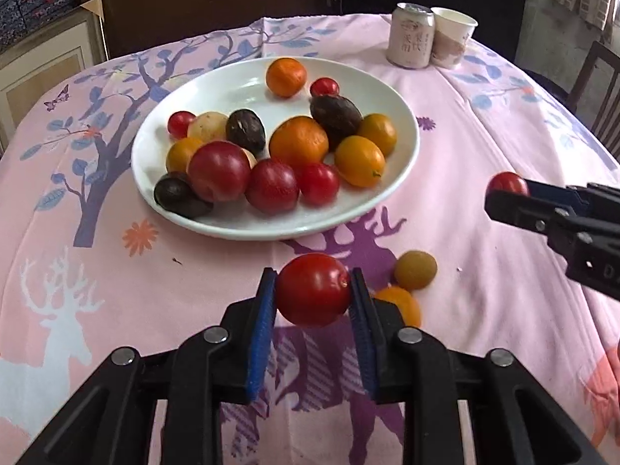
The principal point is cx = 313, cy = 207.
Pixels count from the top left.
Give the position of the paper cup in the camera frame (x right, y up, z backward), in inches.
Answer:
(8.0, 9.7, -13.7)
